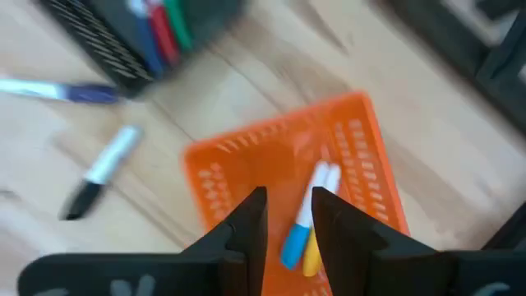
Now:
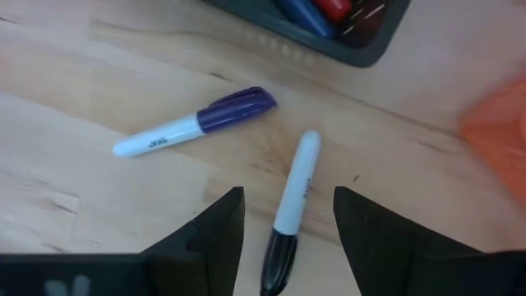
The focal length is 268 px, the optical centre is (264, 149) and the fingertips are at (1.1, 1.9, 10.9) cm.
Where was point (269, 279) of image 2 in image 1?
[75, 210]
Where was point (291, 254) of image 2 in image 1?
[92, 197]
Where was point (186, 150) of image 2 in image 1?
[51, 106]
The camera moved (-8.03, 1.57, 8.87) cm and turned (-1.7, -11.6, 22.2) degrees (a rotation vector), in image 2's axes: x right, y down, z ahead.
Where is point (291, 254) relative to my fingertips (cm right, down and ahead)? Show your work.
Match in image 1: (92, 197)
Lens distortion: small
Corrected for the turn = (92, 197) rotated by (1.7, 11.6, -22.2) degrees = (186, 231)
Disparity in x = 186 − 291 = -105 px
Pixels from centre = 186 − 264 = -78 px
Depth = (focal length × move right − pixels from centre × move ahead) / disparity = (268 × (-8.03) − (-78) × 8.87) / (-105) = (-2152.04 − (-691.86)) / (-105) = -1460.18 / (-105) = 13.9 cm
Right of the camera = (x − centre x) × depth / focal length = (291 − 264) × 13.9 / 268 = 1.4 cm
Down from the camera = (y − centre y) × depth / focal length = (254 − 149) × 13.9 / 268 = 5.4 cm
From the fingertips = (right, down, depth) − fingertips = (1.4, 5.4, 13.9) − (1.1, 1.9, 10.9) = (0.3, 3.5, 3.0) cm
Between the fingers? no
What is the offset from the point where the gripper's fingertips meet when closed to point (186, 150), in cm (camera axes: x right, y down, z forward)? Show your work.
Match in image 1: (51, 106)
Lens distortion: small
Corrected for the turn = (51, 106) rotated by (1.7, 11.6, -22.2) degrees = (125, 168)
Disparity in x = 125 − 186 = -61 px
Pixels from centre = 125 − 264 = -139 px
Depth = (focal length × move right − pixels from centre × move ahead) / disparity = (268 × (-8.03) − (-139) × 8.87) / (-61) = (-2152.04 − (-1232.93)) / (-61) = -919.11 / (-61) = 15.1 cm
Right of the camera = (x − centre x) × depth / focal length = (186 − 264) × 15.1 / 268 = -4.4 cm
Down from the camera = (y − centre y) × depth / focal length = (150 − 149) × 15.1 / 268 = 0.1 cm
From the fingertips = (right, down, depth) − fingertips = (-4.4, 0.1, 15.1) − (1.1, 1.9, 10.9) = (-5.5, -1.8, 4.2) cm
Between the fingers? no
